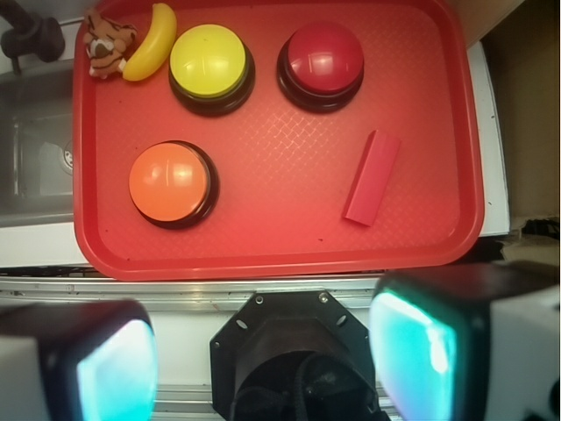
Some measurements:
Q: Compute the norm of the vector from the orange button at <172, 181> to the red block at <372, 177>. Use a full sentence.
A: In the real scene, the orange button at <172, 181> and the red block at <372, 177> are separated by 19.4 centimeters, point to point.
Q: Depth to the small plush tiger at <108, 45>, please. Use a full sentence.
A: The small plush tiger at <108, 45> lies at roughly 27.8 centimeters from the camera.
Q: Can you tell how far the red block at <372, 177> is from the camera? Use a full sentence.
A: The red block at <372, 177> lies at roughly 28.7 centimeters from the camera.
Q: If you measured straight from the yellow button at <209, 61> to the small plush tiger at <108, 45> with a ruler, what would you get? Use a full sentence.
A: In the real scene, the yellow button at <209, 61> and the small plush tiger at <108, 45> are separated by 11.0 centimeters, point to point.
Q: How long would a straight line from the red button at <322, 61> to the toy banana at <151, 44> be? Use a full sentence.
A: Between the red button at <322, 61> and the toy banana at <151, 44>, the distance is 17.3 centimeters.
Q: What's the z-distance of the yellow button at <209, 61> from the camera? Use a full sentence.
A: The range from the camera to the yellow button at <209, 61> is 26.9 centimeters.
